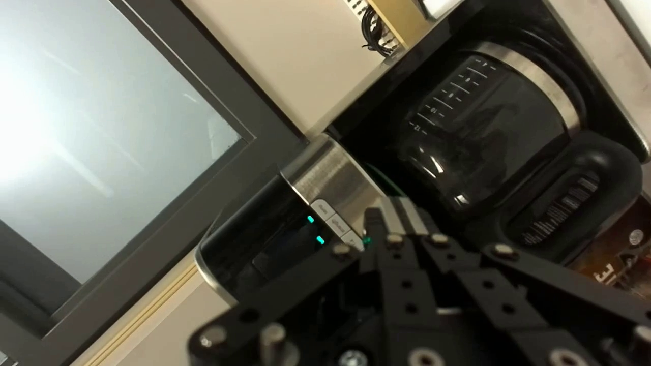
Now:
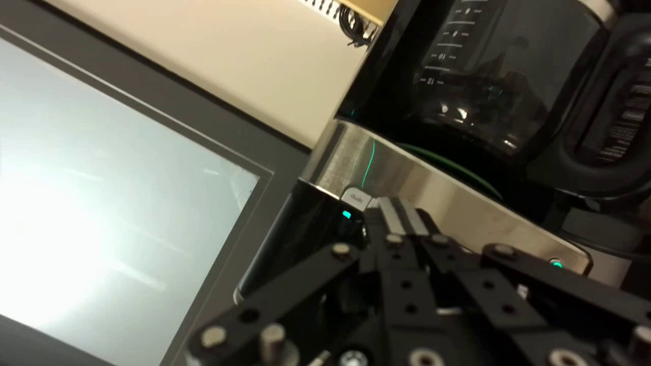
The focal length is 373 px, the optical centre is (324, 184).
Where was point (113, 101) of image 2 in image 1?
[120, 14]
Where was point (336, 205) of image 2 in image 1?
[305, 209]
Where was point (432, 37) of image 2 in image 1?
[432, 88]
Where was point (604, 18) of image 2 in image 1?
[569, 126]
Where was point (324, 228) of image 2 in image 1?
[288, 224]
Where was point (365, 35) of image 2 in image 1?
[380, 42]
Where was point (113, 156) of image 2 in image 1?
[104, 67]
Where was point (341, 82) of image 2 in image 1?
[345, 75]
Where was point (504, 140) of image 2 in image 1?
[455, 197]
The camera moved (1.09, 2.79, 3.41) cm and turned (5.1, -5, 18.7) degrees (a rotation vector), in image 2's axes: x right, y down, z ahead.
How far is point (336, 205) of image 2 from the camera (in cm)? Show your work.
Same point in image 1: (305, 209)
Lens distortion: small
With the camera's turn undone = (305, 209) rotated by (-5.1, 5, -18.7) degrees = (352, 242)
Disparity in y = 242 - 205 = 37 px
Pixels from centre = 242 - 184 = 58 px
Depth = (focal length · move down - pixels from centre · move ahead) / disparity = (373 · 2.79 - 58 · 3.41) / 37 = (1040.67 - 197.78) / 37 = 842.89 / 37 = 22.8 cm
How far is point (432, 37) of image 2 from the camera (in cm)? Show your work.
Same point in image 1: (432, 88)
Lens distortion: small
With the camera's turn undone = (432, 88) rotated by (-5.1, 5, -18.7) degrees = (433, 86)
Disparity in y = 86 - 37 = 49 px
Pixels from centre = 86 - 184 = -98 px
Depth = (focal length · move down - pixels from centre · move ahead) / disparity = (373 · 2.79 - (-98) · 3.41) / 49 = (1040.67 - (-334.18)) / 49 = 1374.85 / 49 = 28.1 cm
